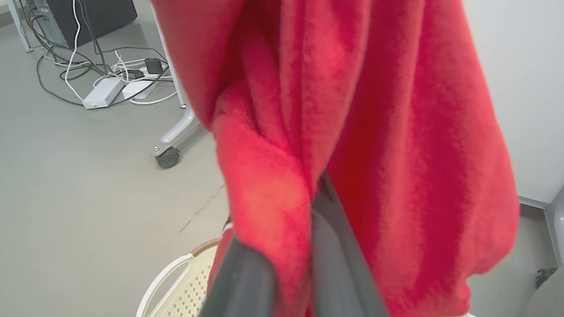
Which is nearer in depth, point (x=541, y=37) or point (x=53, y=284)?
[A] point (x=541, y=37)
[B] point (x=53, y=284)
[A] point (x=541, y=37)
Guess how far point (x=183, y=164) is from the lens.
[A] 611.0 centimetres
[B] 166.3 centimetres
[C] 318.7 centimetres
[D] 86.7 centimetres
[D] 86.7 centimetres
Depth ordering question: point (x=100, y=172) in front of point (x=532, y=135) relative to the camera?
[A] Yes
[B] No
[B] No
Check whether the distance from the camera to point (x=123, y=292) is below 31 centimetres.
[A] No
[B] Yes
[A] No
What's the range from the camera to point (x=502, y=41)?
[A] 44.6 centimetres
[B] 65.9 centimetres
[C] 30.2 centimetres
[A] 44.6 centimetres
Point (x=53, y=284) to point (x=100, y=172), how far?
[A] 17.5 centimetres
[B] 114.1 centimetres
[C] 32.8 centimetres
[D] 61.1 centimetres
[C] 32.8 centimetres
